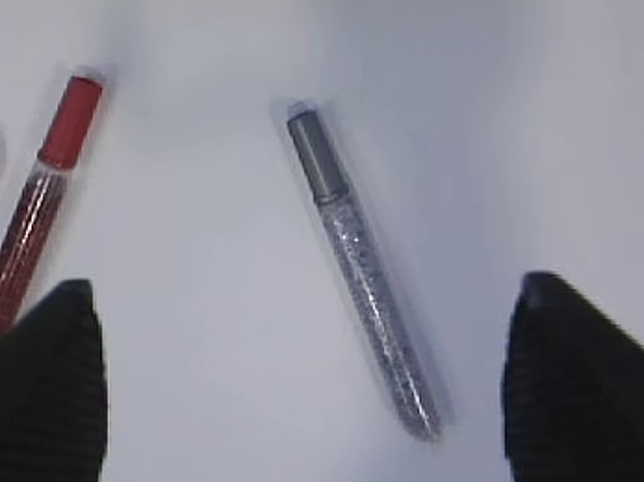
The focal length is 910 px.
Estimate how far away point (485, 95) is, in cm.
33.2
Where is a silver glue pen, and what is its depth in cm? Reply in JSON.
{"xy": [355, 253], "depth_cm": 32.8}
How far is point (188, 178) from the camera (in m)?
0.338
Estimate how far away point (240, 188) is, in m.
0.338
